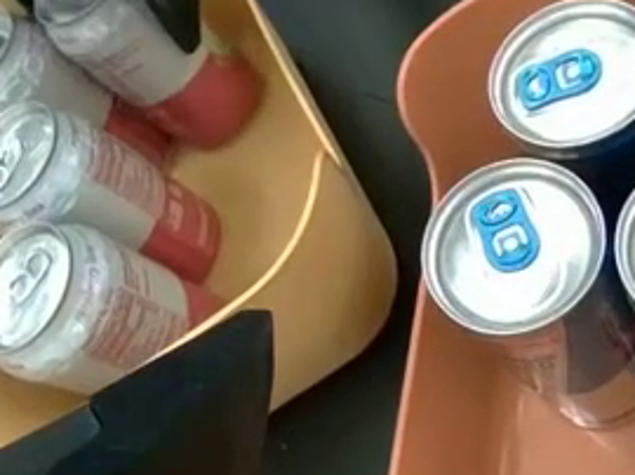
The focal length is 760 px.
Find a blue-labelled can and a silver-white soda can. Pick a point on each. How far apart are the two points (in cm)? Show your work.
Blue-labelled can: pixel (582, 92), depth ≈ 22.0 cm
Silver-white soda can: pixel (78, 309), depth ≈ 29.2 cm
Gap in the image plane ≈ 18.9 cm
Depth gap = 29.2 - 22.0 = 7.2 cm
Distance = √(gap in the image plane² + depth gap²) = √(18.9² + 7.2²) = 20.2 cm
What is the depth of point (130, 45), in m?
0.37
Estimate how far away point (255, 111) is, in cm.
44.7
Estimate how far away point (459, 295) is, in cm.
21.0
